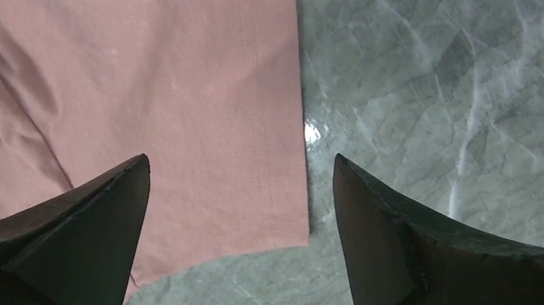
Along where the gripper points, the separation between its tips and the pink cloth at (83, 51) is 0.074 m.
I need to move sideways to line up with the pink cloth, and the move is 0.083 m to the left.
